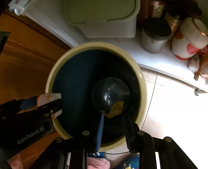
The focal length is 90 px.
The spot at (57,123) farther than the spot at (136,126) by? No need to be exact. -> By about 10 centimetres.
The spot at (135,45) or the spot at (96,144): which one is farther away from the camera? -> The spot at (135,45) is farther.
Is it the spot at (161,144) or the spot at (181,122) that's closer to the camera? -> The nearer one is the spot at (161,144).
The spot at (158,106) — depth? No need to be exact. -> 34 centimetres or so.
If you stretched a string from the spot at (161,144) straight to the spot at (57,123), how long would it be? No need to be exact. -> My estimate is 20 centimetres.
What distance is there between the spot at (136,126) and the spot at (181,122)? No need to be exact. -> 42 centimetres
